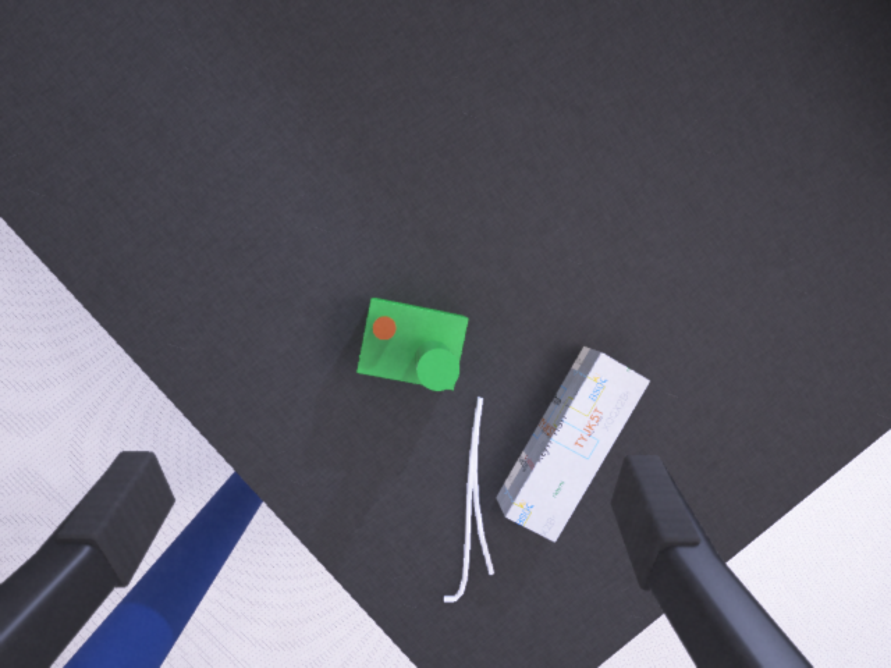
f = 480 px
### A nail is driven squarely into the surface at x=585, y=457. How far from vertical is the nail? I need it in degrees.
0°.

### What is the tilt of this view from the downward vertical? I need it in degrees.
8°.

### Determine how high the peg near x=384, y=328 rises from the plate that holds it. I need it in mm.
14 mm.

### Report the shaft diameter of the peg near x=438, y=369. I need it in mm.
35 mm.

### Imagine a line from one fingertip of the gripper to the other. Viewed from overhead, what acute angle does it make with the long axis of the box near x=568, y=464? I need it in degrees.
61°.

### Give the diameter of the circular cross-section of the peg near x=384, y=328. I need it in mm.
20 mm.

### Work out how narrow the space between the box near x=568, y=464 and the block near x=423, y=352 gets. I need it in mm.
109 mm.

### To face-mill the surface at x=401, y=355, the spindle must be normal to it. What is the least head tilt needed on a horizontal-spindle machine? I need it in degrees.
90°.

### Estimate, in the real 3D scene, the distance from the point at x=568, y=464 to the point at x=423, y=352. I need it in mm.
197 mm.

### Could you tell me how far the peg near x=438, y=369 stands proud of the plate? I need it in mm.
59 mm.

